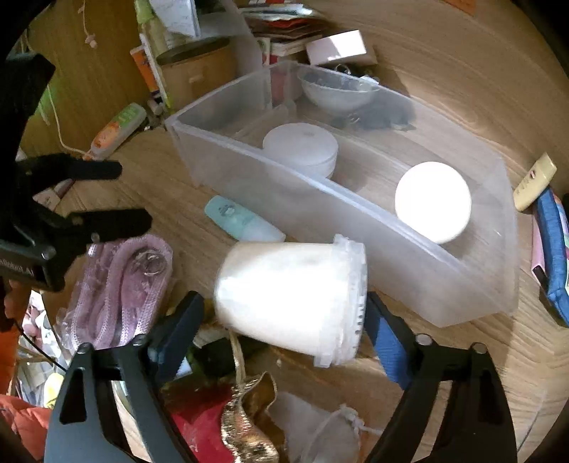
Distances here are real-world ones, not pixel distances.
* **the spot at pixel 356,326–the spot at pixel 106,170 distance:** 0.219 m
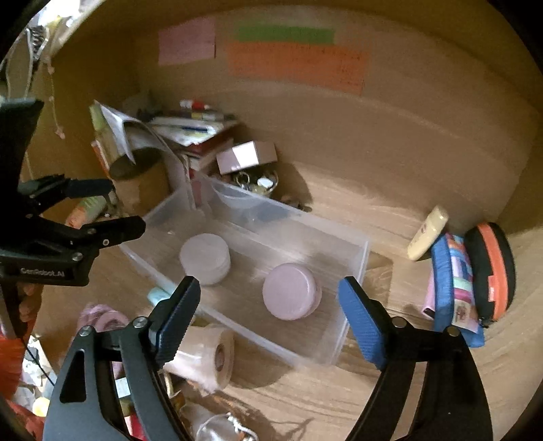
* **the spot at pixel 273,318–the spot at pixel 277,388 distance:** 0.087 m
